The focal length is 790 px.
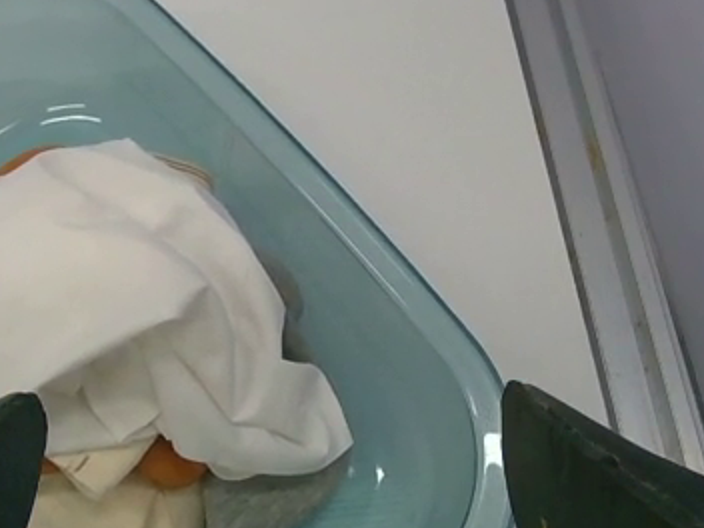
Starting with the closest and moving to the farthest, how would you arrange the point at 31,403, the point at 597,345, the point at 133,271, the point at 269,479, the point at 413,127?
the point at 31,403 < the point at 133,271 < the point at 269,479 < the point at 597,345 < the point at 413,127

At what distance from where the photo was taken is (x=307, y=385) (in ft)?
1.031

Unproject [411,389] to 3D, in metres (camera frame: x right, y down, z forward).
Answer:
(0.024, 0.052, 0.330)

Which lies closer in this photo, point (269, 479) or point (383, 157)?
point (269, 479)

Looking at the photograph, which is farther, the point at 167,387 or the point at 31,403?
the point at 167,387

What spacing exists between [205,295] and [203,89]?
123mm

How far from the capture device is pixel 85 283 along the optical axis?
0.261 metres

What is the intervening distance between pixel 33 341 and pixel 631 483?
21.0 centimetres

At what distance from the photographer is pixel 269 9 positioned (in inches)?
19.19

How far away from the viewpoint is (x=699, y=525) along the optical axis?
82 millimetres

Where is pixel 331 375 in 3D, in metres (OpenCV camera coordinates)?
(-0.010, 0.053, 0.374)

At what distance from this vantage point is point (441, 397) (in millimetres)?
310

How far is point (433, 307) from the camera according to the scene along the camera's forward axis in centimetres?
30.7

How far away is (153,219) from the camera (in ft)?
0.971

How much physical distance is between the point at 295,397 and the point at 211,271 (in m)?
0.059

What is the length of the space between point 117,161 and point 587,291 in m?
0.256

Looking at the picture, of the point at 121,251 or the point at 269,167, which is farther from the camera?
the point at 269,167

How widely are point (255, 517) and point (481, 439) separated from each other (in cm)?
9.8

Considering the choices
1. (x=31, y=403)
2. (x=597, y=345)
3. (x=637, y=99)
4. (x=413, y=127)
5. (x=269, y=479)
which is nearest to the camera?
(x=31, y=403)

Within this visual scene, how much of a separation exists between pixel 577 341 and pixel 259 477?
18.5 cm

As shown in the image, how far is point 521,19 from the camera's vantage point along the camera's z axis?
0.514 m

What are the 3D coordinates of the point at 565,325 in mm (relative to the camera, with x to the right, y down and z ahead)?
(109, 32, 414)

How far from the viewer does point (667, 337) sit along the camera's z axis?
1.417ft
